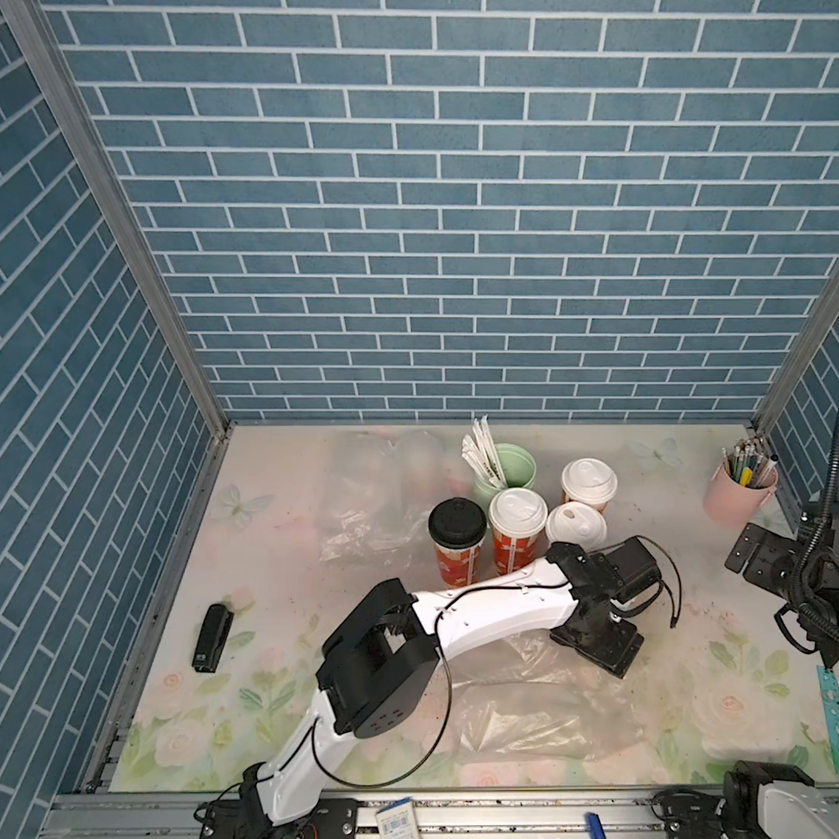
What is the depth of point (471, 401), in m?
1.234
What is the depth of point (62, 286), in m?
0.796
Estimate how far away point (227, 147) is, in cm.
84.6
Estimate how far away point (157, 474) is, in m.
1.039
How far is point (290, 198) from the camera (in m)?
0.901
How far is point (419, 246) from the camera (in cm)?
96.4
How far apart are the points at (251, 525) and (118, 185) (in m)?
0.587
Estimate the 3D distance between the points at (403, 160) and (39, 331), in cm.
55.2
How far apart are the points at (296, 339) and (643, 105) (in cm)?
70.3
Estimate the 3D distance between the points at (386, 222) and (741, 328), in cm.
69.2
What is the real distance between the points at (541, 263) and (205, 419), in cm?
77.0
